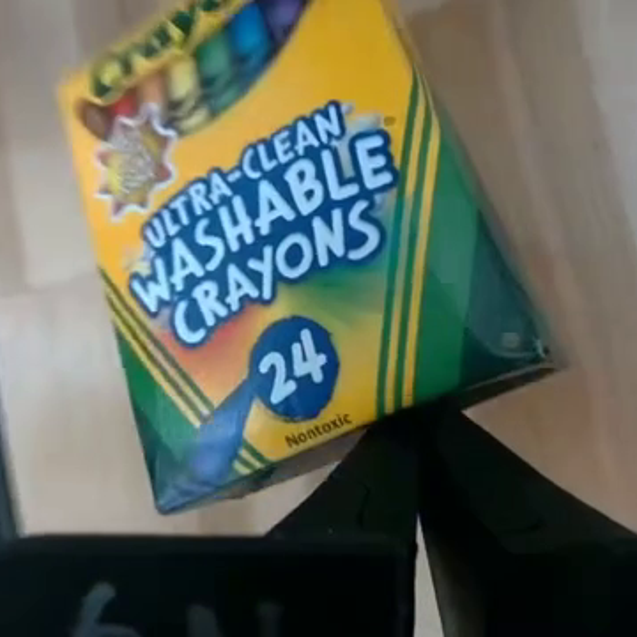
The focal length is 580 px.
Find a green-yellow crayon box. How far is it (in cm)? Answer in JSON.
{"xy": [317, 303], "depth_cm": 8.8}
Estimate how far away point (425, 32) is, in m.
0.130
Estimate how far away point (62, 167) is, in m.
0.164
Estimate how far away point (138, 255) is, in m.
0.100
